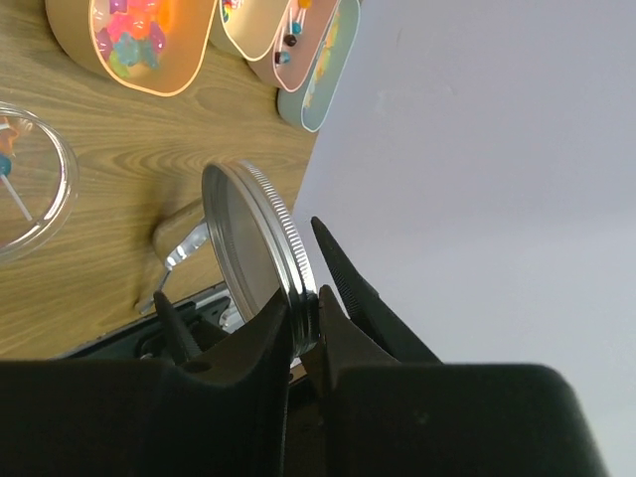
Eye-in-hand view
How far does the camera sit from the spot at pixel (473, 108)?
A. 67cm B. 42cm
A. 67cm

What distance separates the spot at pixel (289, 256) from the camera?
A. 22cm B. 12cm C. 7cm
B. 12cm

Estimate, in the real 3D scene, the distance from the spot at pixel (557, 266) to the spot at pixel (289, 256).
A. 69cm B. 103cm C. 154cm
A. 69cm

